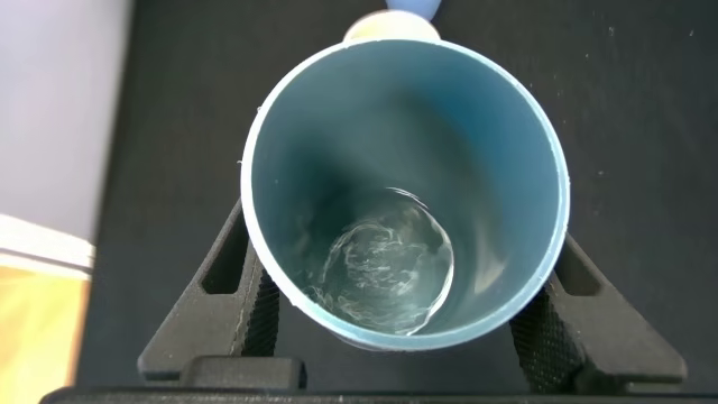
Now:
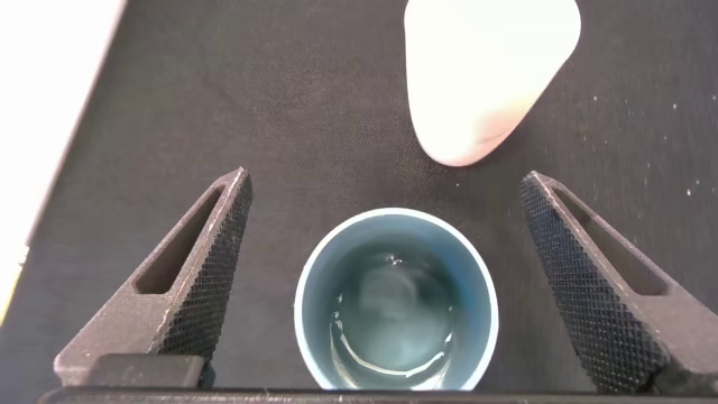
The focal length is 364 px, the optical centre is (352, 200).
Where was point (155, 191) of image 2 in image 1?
[180, 187]
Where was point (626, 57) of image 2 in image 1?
[501, 55]
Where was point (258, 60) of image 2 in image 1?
[241, 81]
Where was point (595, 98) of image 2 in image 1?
hidden
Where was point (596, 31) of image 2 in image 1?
[480, 38]
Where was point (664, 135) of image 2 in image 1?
hidden
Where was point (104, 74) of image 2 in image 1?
[121, 105]
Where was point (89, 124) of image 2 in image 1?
[117, 144]
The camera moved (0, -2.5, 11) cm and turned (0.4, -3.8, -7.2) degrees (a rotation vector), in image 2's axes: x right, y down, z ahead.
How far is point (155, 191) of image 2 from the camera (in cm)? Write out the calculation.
Same point in image 1: (180, 187)
Lens distortion: small
With the camera's turn undone = (180, 187) rotated by (-0.4, 3.8, 7.2) degrees = (211, 171)
Parallax in x = 211 − 155 = 56 px
Pixels from centre = 211 − 352 = -141 px
Depth = (focal length × move right − pixels from centre × move ahead) / parallax = (364 × 0 − (-141) × 11) / 56 = (0 − (-1551)) / 56 = 1551 / 56 = 27.7 cm
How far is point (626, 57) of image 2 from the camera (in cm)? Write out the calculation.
Same point in image 1: (501, 55)
Lens distortion: small
With the camera's turn undone = (501, 55) rotated by (-0.4, 3.8, 7.2) degrees = (547, 75)
Parallax in x = 547 − 626 = -79 px
Pixels from centre = 547 − 352 = 195 px
Depth = (focal length × move right − pixels from centre × move ahead) / parallax = (364 × 0 − 195 × 11) / (-79) = (0 − 2145) / (-79) = -2145 / (-79) = 27.2 cm
